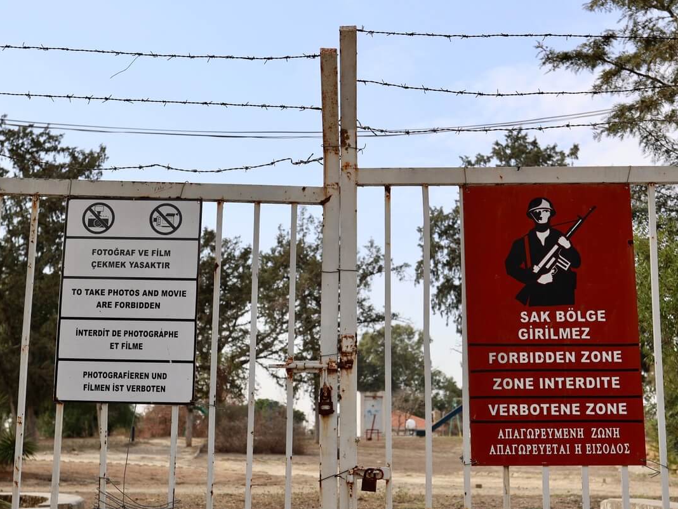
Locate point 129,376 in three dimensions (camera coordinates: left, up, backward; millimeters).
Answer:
(1108, -646, -4632)

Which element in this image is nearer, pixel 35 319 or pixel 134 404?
pixel 134 404

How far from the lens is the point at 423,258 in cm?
457

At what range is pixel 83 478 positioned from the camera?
1777 cm

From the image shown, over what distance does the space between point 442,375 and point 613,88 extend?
2372 inches

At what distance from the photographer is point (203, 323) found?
28369 millimetres

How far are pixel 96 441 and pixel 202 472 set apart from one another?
11.4 meters

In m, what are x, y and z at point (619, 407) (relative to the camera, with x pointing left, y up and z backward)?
(-1.46, -0.79, -4.63)

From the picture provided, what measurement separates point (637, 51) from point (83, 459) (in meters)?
17.0

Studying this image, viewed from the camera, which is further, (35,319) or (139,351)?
(35,319)

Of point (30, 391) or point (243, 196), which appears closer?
point (243, 196)

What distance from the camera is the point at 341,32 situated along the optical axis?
4.76 m

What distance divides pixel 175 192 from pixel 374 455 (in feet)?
82.0

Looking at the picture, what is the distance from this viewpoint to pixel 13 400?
28.6 metres

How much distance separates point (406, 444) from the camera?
36.0 meters

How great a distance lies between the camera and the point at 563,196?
15.6 feet

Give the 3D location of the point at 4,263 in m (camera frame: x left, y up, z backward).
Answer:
(10.53, -0.28, -27.48)

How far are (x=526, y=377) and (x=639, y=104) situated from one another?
43.3ft

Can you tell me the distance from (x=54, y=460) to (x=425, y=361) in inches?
75.0

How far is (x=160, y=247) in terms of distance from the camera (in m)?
4.73

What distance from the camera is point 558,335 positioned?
466 cm
